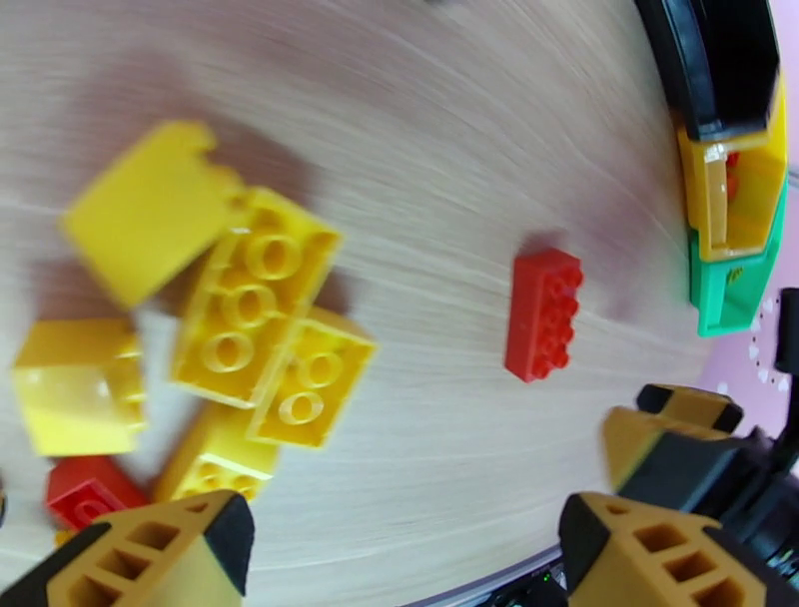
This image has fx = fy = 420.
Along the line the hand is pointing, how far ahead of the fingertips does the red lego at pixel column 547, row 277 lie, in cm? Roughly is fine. Around 11 cm
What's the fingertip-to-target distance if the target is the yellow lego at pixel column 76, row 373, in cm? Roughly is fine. Around 10 cm
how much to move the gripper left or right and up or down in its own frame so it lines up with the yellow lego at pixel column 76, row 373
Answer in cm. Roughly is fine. 9 cm to the left and 3 cm up
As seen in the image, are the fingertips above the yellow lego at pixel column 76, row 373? No
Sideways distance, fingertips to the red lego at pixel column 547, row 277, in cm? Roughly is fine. 7 cm to the right
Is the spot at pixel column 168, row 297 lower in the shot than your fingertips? No
